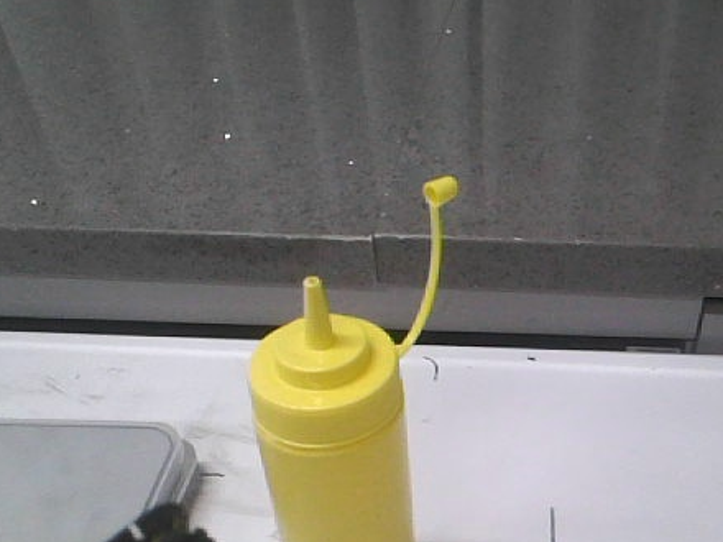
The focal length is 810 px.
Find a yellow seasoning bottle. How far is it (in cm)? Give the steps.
Location: (324, 370)
Endpoints: (252, 399), (403, 414)
Apparent size = sqrt((403 - 252)**2 + (414 - 399)**2) = 152 px
True size ~ 5.9 cm
Depth = focal length * true size / apparent size = 810 * 5.9 / 152 = 31.4 cm
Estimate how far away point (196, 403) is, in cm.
54.5
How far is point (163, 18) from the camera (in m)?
0.911
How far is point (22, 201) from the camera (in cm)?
57.5
